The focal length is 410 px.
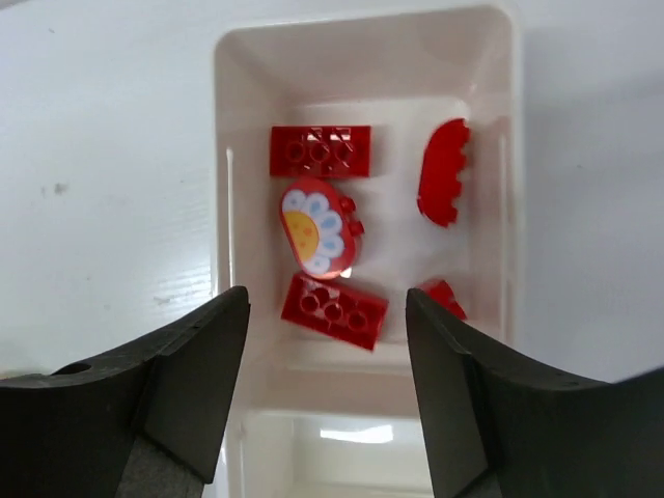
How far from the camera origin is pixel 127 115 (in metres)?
0.300

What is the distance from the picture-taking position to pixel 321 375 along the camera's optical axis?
10.79 inches

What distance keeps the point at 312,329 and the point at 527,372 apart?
197 mm

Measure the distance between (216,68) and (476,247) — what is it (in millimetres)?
179

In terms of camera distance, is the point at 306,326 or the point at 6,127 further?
the point at 6,127

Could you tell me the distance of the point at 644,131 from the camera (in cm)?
24.6

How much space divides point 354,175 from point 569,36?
159mm

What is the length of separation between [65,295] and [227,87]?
231 millimetres

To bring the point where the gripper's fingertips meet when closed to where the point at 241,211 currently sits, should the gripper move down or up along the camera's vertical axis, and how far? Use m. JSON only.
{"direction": "up", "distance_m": 0.038}

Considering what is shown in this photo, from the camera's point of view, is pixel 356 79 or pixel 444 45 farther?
pixel 356 79

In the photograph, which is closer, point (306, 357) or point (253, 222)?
point (253, 222)

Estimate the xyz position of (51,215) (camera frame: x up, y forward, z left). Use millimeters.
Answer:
(24, 316, 228)

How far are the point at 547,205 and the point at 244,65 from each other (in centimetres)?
19.9

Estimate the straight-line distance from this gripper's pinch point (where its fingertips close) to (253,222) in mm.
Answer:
101

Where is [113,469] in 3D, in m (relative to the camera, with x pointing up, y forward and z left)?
(-0.037, 0.067, 0.038)

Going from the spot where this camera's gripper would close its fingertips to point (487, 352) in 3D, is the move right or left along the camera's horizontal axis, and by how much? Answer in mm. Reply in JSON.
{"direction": "right", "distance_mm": 37}

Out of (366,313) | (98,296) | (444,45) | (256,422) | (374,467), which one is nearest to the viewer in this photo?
(444,45)

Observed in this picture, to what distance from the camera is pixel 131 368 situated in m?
0.075

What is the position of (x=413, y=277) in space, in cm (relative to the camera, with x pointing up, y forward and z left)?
(-2.1, 27.1, -4.8)

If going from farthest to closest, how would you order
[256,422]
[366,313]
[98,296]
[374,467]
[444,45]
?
[98,296]
[374,467]
[366,313]
[256,422]
[444,45]

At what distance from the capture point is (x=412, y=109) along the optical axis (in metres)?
0.265

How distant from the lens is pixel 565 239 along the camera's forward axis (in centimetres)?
25.7

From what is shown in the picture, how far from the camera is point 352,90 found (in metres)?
0.255

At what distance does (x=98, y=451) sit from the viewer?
62 millimetres

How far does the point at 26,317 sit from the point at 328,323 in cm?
25.4

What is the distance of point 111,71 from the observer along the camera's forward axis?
300 mm

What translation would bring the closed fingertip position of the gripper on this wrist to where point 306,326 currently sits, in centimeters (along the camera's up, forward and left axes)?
(-3.3, 11.4, 1.6)
